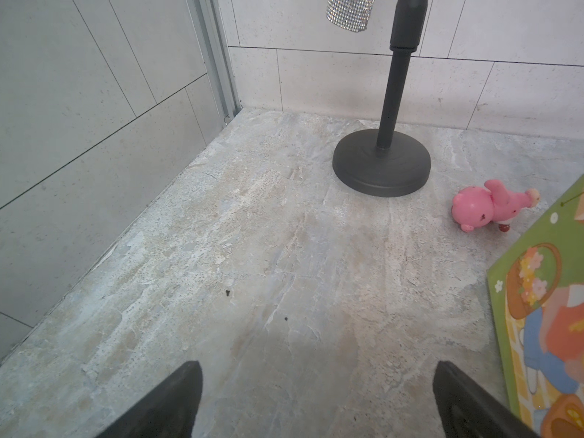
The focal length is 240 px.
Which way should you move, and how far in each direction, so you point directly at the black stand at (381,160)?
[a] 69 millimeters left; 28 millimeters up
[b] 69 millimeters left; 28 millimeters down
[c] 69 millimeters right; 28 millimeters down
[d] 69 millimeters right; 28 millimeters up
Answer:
d
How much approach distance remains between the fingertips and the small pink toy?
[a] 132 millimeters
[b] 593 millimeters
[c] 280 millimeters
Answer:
a
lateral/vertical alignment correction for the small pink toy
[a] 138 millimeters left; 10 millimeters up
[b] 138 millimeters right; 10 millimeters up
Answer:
b
